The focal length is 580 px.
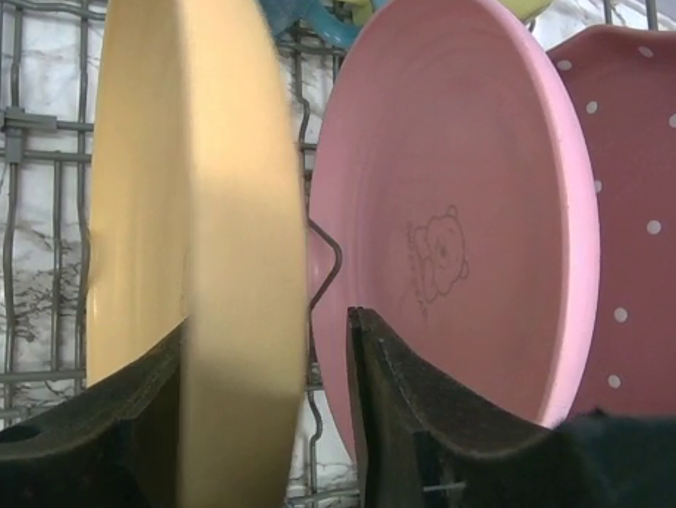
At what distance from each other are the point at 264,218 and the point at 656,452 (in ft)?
0.245

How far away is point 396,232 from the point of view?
27.2 centimetres

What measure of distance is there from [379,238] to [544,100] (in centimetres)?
14.8

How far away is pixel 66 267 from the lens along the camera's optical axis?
0.868 ft

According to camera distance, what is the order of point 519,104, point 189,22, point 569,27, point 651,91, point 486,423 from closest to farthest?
1. point 486,423
2. point 189,22
3. point 519,104
4. point 651,91
5. point 569,27

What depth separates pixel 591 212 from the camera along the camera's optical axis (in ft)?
0.479

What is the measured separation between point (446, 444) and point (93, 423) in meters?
0.048

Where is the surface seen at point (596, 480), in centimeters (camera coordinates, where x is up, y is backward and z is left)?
(-1.4, -3.6, -1.6)

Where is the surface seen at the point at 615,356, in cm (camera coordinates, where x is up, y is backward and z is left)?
(-4.7, -26.9, -12.7)

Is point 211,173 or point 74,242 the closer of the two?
point 211,173

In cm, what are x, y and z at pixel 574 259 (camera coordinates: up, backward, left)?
(-0.1, -13.8, -5.5)

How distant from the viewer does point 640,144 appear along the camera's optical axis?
260 millimetres

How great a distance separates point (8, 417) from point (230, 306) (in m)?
0.203

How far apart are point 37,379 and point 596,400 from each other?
10.14 inches

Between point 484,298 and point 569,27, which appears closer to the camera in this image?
point 484,298

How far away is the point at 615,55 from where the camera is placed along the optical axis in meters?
0.265

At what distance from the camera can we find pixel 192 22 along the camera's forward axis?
102 mm

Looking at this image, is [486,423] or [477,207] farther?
[477,207]

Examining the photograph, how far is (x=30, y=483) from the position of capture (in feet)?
0.177

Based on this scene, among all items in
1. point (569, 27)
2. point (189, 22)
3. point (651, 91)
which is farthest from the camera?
point (569, 27)

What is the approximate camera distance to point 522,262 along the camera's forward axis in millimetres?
188

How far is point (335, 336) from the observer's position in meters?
0.299

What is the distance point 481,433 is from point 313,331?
0.241 meters
